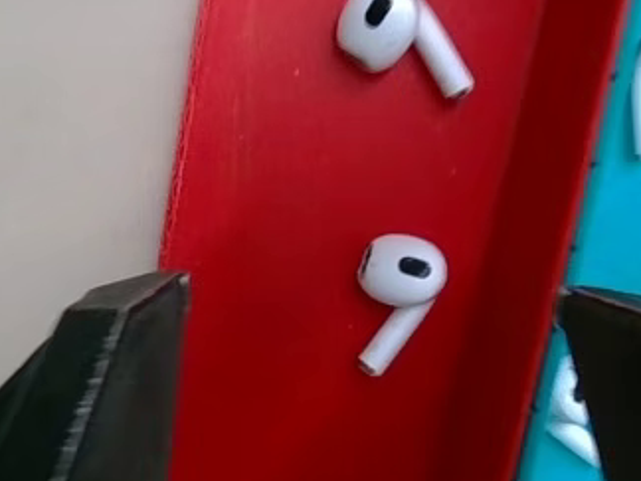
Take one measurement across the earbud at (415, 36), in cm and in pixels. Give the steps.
Actual size ≈ 1.6 cm
Endpoints: (382, 70), (436, 16)
Size in pixels = √((436 - 382)² + (70 - 16)²) = 76 px
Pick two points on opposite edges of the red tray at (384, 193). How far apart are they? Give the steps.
Actual size ≈ 7.9 cm
Endpoints: (179, 163), (572, 222)
Size in pixels = √((572 - 179)² + (222 - 163)²) = 397 px
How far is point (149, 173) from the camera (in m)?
0.16
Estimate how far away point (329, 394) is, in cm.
17.4
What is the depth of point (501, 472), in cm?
15.8
